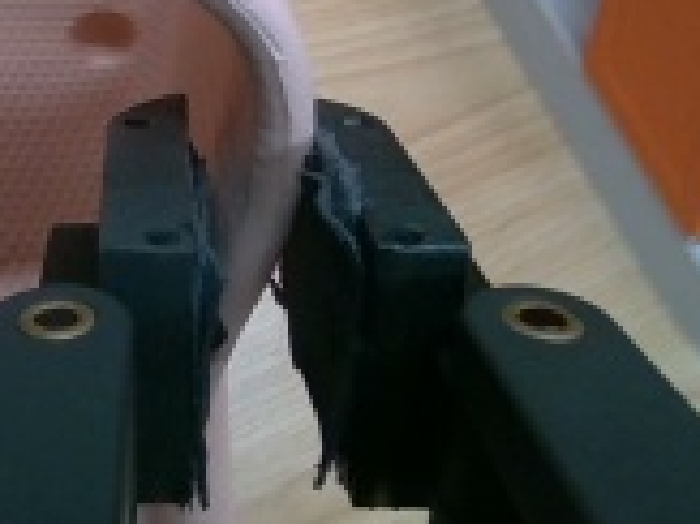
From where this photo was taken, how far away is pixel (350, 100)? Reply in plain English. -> It's about 17.7 cm away.
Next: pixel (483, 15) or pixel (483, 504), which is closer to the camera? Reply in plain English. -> Looks like pixel (483, 504).
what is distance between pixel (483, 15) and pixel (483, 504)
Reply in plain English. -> Roughly 13.8 cm in a straight line.
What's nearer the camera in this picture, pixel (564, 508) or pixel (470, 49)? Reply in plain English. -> Pixel (564, 508) is nearer the lens.
